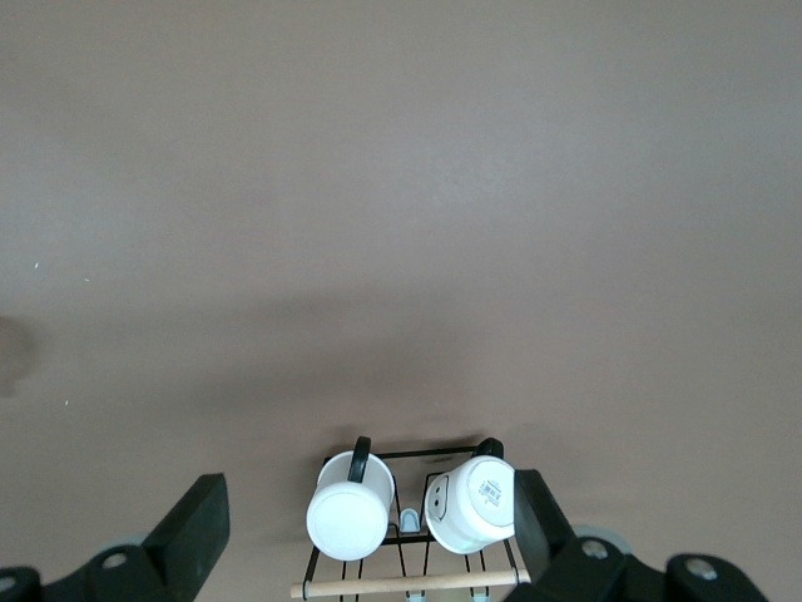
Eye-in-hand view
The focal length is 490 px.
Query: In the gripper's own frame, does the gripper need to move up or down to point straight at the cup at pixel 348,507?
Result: down
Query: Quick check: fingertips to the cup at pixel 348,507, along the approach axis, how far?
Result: 29.7 centimetres
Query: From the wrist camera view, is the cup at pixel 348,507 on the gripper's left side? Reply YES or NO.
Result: YES
